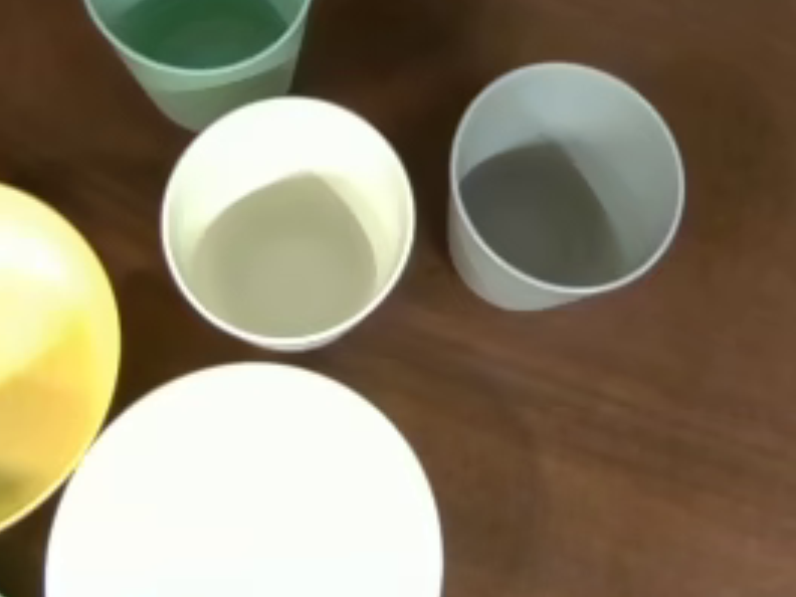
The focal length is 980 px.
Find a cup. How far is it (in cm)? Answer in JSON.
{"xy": [571, 182], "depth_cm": 38.7}
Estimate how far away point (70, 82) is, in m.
0.394
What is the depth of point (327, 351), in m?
0.370
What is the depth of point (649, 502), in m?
0.366
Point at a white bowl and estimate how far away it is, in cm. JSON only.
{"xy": [242, 559], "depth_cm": 33.9}
